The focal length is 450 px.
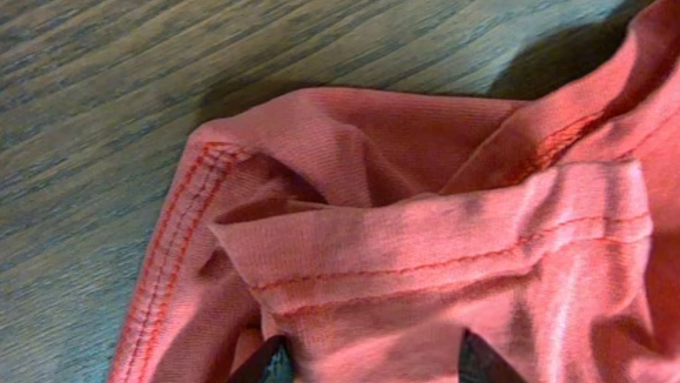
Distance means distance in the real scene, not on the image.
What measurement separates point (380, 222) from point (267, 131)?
0.034 m

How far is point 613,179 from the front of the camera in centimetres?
10.6

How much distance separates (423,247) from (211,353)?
0.227ft

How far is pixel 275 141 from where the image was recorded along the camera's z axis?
0.343ft

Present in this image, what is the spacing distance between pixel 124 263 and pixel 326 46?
78 millimetres

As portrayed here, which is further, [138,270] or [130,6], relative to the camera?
[138,270]

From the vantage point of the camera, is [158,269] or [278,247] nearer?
[278,247]

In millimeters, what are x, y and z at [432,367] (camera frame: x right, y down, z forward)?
(22, 41, 102)

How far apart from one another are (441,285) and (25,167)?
0.334 feet

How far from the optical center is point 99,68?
10.6cm

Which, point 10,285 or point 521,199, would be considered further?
point 10,285

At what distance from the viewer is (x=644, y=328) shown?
0.116 meters

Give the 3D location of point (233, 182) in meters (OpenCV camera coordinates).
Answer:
(-0.025, -0.002, 0.110)

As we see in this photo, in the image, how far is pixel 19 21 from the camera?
101 mm

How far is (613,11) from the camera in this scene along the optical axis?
4.40 inches

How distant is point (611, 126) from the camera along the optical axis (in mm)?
109

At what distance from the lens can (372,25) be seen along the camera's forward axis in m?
0.108

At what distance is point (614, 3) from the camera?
0.111m

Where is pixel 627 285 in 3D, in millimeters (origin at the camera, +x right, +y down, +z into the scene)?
(77, 25, 112)

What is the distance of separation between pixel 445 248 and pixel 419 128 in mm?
34

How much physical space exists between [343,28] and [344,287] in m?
0.061
